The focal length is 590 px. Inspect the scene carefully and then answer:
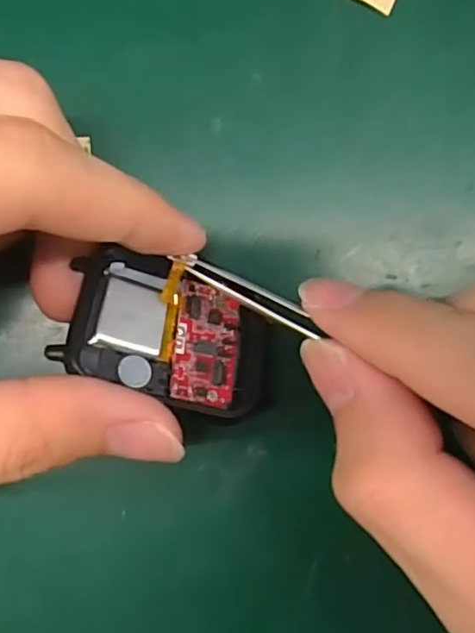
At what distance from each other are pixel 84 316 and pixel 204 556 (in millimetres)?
70

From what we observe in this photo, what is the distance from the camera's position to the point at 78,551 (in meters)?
0.144

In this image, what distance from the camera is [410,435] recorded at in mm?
106

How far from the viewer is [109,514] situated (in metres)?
0.143

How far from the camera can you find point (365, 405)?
110mm

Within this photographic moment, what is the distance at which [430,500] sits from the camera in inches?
4.07

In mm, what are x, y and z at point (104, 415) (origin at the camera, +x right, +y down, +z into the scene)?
(-26, 19, 111)

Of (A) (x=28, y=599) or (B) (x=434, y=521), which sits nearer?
(B) (x=434, y=521)

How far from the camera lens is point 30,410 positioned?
10.6cm

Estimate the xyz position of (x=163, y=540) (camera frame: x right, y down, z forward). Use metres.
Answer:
(-0.019, 0.056, 0.146)

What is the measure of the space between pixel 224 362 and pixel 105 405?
32 mm

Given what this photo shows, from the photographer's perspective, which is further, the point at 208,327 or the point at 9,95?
the point at 208,327

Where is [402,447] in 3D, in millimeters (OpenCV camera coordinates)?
(29, 23, 105)

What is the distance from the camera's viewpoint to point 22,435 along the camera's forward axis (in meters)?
0.105

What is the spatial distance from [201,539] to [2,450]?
0.063 metres

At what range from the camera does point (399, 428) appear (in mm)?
107

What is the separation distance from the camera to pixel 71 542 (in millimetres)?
143

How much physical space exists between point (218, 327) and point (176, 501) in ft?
0.150

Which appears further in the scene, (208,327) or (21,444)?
(208,327)

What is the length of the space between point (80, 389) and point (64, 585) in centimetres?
6.5
